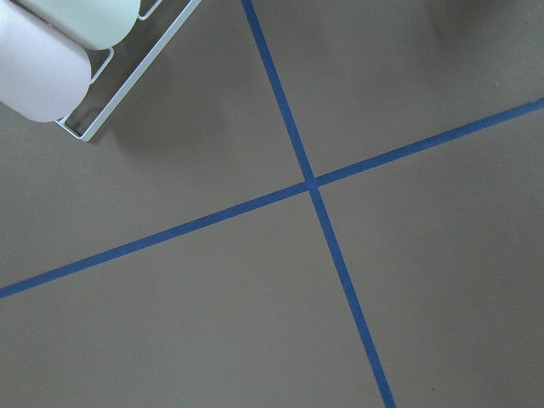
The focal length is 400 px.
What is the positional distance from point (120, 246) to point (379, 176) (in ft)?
0.939

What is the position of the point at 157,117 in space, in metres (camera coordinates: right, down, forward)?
(-0.125, -0.096, 0.430)

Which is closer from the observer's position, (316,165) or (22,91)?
(22,91)

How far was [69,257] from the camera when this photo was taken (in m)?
0.429

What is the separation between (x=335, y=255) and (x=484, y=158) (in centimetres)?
18.4

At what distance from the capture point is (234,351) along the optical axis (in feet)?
1.362

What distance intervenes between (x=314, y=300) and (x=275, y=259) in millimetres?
59

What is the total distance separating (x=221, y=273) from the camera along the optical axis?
1.375 feet

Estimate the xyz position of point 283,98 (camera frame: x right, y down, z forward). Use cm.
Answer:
(1.2, -11.6, 42.3)

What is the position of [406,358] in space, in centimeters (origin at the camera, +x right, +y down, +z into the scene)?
(13.8, 15.6, 40.5)

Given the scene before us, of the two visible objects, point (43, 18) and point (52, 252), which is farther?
point (52, 252)

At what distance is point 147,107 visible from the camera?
43.2 cm

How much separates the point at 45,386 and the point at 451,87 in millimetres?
539

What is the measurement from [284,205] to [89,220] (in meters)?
0.212

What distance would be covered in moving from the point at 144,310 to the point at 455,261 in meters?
0.329

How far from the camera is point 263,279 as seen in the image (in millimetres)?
416

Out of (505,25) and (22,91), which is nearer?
(22,91)

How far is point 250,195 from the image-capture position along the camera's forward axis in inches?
16.58

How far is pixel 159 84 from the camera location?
1.416 ft

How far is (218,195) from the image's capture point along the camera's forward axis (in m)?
0.423

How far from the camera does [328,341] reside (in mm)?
410
